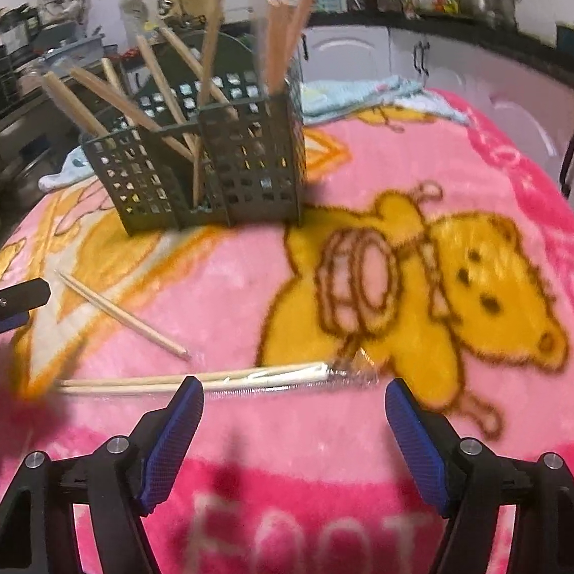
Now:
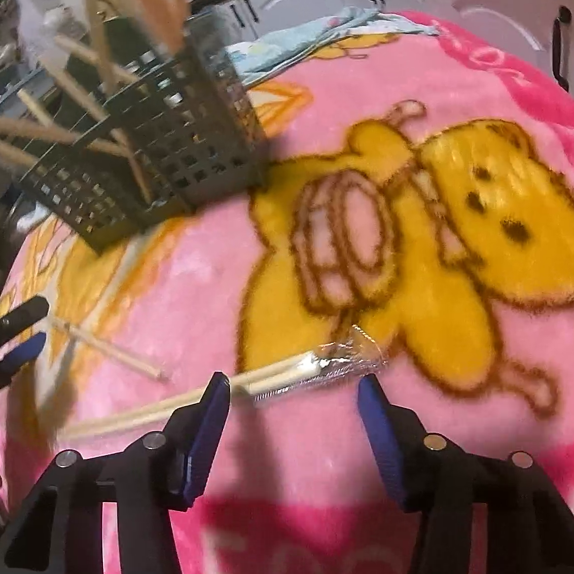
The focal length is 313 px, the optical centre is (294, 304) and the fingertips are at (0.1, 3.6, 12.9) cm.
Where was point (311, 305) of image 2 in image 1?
[325, 326]
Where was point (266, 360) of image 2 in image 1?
[281, 361]
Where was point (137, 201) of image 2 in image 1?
[186, 201]
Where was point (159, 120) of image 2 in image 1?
[236, 142]
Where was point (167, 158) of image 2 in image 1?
[228, 174]
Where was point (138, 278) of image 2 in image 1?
[170, 268]
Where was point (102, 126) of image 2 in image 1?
[184, 127]
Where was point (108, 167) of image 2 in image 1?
[172, 163]
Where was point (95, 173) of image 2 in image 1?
[158, 164]
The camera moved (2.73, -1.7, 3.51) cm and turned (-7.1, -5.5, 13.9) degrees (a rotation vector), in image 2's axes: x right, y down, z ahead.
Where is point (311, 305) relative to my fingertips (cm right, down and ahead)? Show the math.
In image 1: (325, 326)
Lens distortion: small
With the camera's turn undone = (325, 326) rotated by (7.1, 5.5, -13.9) degrees = (355, 276)
Parallax in x = 355 - 311 = 44 px
Pixels from centre = 355 - 294 = 61 px
Depth = (focal length * move right - pixels from centre * move ahead) / parallax = (313 * 2.73 - 61 * 3.51) / 44 = (854.49 - 214.11) / 44 = 640.38 / 44 = 14.6 cm
Right of the camera = (x - centre x) * depth / focal length = (311 - 294) * 14.6 / 313 = 0.8 cm
Down from the camera = (y - centre y) * depth / focal length = (305 - 304) * 14.6 / 313 = 0.0 cm
From the fingertips = (right, down, depth) - fingertips = (0.8, 0.0, 14.6) - (0.1, 3.6, 12.9) = (0.7, -3.6, 1.7) cm
Between the fingers? no
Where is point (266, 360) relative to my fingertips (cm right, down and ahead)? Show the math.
In image 1: (281, 361)
Lens distortion: small
With the camera's turn undone = (281, 361) rotated by (7.1, 5.5, -13.9) degrees = (320, 320)
Parallax in x = 320 - 266 = 54 px
Pixels from centre = 320 - 294 = 26 px
Depth = (focal length * move right - pixels from centre * move ahead) / parallax = (313 * 2.73 - 26 * 3.51) / 54 = (854.49 - 91.26) / 54 = 763.23 / 54 = 14.1 cm
Right of the camera = (x - centre x) * depth / focal length = (266 - 294) * 14.1 / 313 = -1.3 cm
Down from the camera = (y - centre y) * depth / focal length = (360 - 304) * 14.1 / 313 = 2.5 cm
From the fingertips = (right, down, depth) - fingertips = (-1.3, 2.5, 14.1) - (0.1, 3.6, 12.9) = (-1.4, -1.1, 1.2) cm
Between the fingers? maybe
